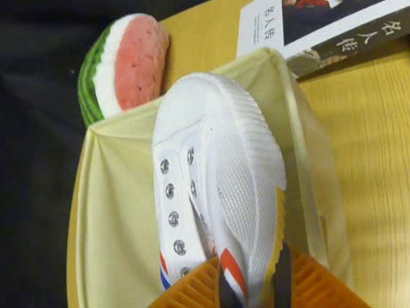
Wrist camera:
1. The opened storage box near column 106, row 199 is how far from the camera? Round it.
0.27 m
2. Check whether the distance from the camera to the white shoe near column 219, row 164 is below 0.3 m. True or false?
true
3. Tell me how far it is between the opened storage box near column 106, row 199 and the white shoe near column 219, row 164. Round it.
0.18 m
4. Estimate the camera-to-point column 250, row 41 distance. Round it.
0.38 m
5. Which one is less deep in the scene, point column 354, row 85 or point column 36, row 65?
point column 354, row 85
